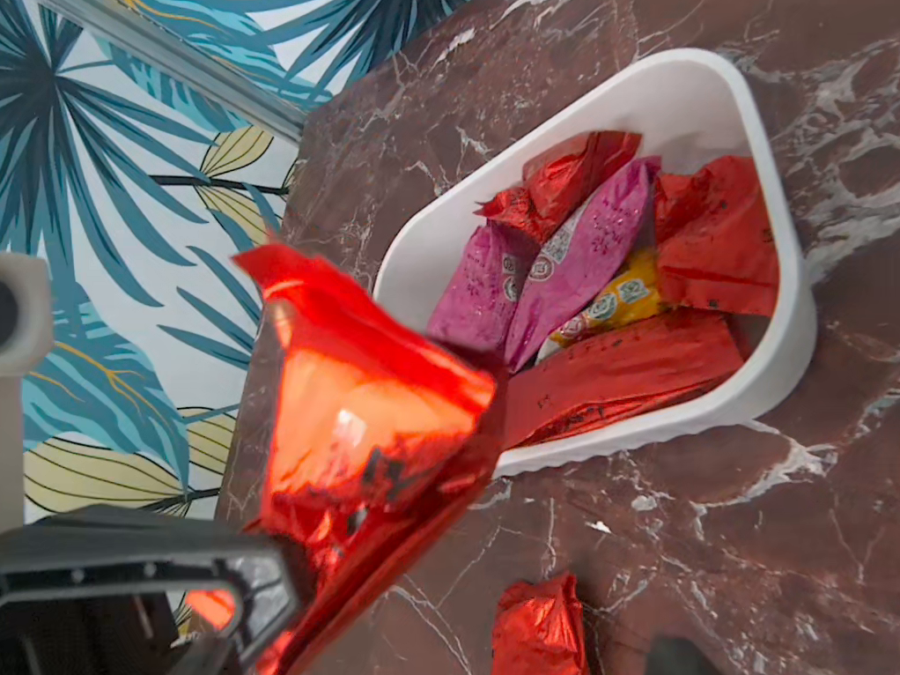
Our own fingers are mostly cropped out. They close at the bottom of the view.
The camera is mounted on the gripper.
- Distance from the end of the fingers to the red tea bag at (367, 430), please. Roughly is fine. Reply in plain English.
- Estimated at 4 centimetres.
